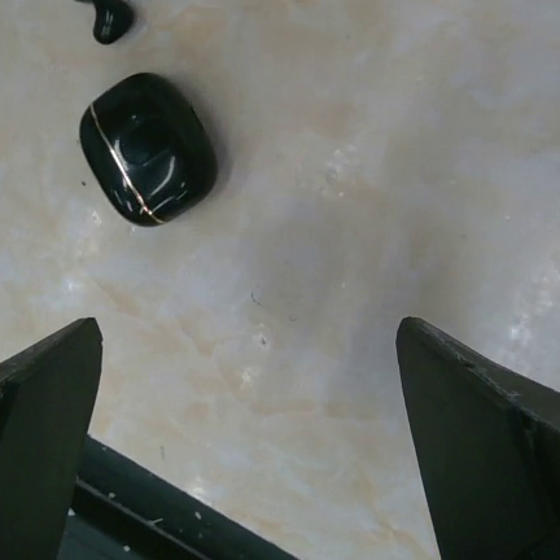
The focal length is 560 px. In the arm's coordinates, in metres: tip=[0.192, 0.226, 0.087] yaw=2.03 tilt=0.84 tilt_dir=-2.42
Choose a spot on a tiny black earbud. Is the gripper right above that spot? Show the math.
Tiny black earbud: pixel (112, 8)
Going straight down, the gripper lands at: (302, 293)
Error right in the image ≈ -0.069 m
Error up in the image ≈ 0.108 m
Image right, in the arm's axes = (cos(yaw), sin(yaw)) = (cos(2.03), sin(2.03)) = (-0.443, 0.896)
Image up, in the arm's axes = (-sin(yaw), cos(yaw)) = (-0.896, -0.443)
Move = error right · image right + error up · image up = -0.069 · (-0.443, 0.896) + 0.108 · (-0.896, -0.443) = (-0.066, -0.110) m
Goal = tip + move = (0.192, 0.226) + (-0.066, -0.110) = (0.126, 0.116) m
Distance to move = √((-0.066)² + (-0.110)²) = 0.128 m
Lined up (within 0.02 m)? 0.128 ≥ 0.02, so no
